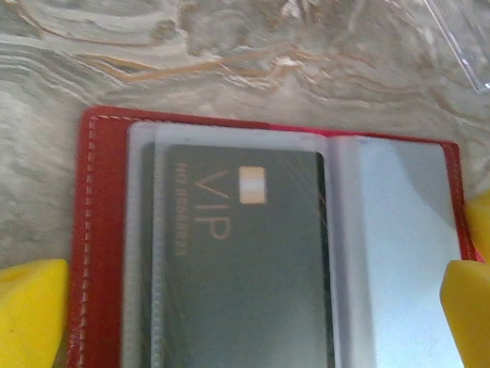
Prompt: Along the gripper's forward direction, how far do the fingertips have left to the black VIP card at column 239, row 265? I need it in millimeters. Just the number.
Response: 12

Prompt: Distance the end effector must still advance to draw level with the red card holder at column 388, row 217? I need it in millimeters. Just the number.
Response: 43

Prompt: Which side would I find the red card holder at column 388, row 217 on relative to my fingers, left or right?
Response: right

Prompt: does the gripper's pointing line pass within 20 mm of the black VIP card at column 239, row 265
Answer yes or no.
Response: Yes

